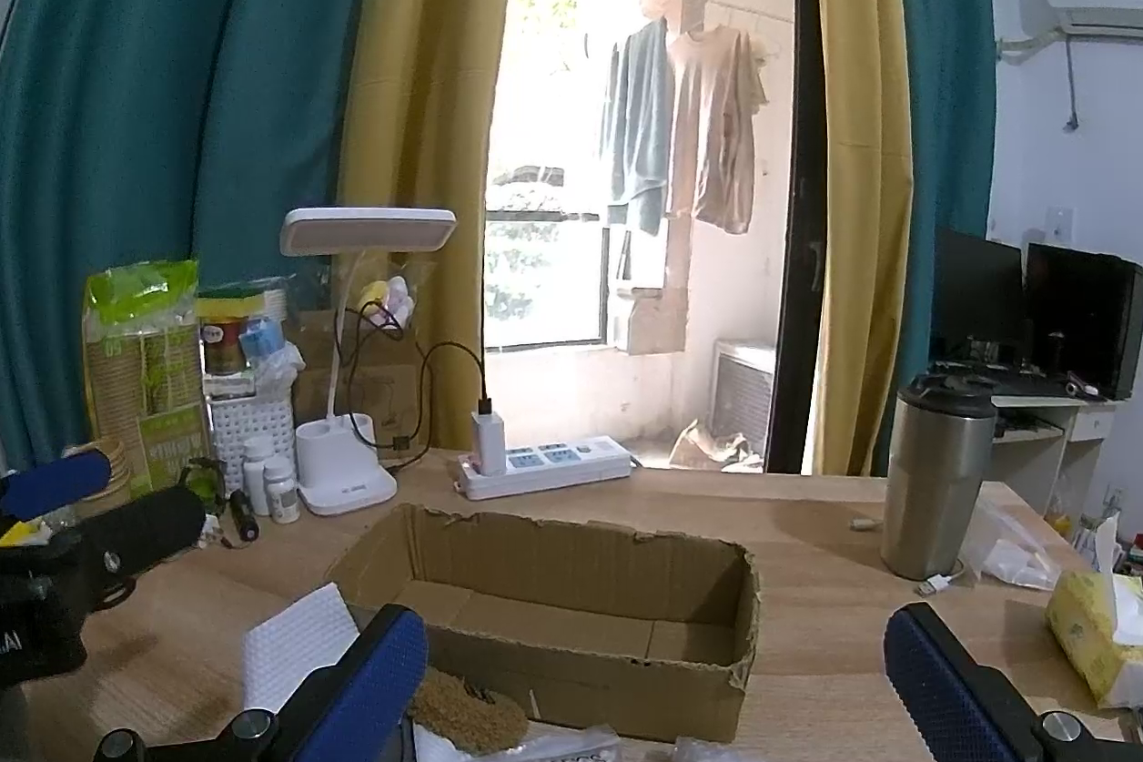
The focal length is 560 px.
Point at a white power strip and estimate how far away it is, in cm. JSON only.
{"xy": [553, 465], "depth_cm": 59.6}
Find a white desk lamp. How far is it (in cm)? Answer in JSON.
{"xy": [341, 477], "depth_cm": 53.3}
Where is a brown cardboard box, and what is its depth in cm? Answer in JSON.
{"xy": [614, 625], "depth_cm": 37.8}
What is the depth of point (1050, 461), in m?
1.361
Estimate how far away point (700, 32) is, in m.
1.572
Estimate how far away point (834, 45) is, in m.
0.886
